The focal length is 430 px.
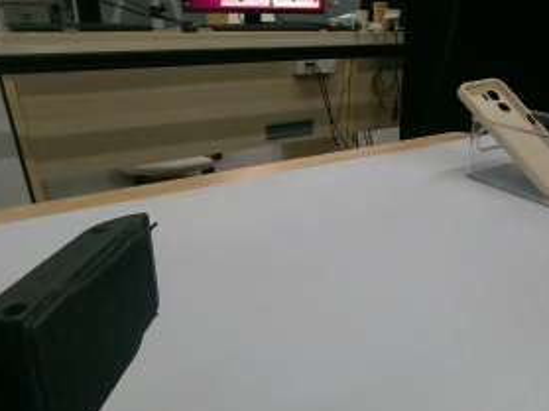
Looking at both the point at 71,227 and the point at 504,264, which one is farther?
the point at 71,227

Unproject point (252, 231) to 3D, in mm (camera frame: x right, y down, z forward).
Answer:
(-18, 23, 389)

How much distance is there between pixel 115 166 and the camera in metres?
1.472

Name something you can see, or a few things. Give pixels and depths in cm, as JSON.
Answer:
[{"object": "case", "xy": [524, 134], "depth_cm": 46.3}]

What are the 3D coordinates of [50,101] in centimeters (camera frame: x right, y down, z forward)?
(-65.6, -30.8, 131.1)

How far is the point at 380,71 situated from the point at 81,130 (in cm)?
115.6

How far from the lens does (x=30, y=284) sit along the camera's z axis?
0.066 meters

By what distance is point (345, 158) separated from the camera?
63.0 centimetres

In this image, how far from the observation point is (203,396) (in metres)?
0.220

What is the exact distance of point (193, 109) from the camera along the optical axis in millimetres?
1503

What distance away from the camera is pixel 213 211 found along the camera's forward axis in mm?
431

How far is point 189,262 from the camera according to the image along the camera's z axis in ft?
1.124

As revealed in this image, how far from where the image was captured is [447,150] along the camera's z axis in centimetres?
60.8

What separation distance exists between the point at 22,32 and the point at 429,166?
122.7cm

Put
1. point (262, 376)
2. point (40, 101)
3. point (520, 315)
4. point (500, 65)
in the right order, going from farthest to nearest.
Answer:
point (40, 101), point (500, 65), point (520, 315), point (262, 376)

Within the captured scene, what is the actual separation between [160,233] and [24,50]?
1.090 m

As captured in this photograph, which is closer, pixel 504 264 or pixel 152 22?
pixel 504 264

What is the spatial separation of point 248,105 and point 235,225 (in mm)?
1243
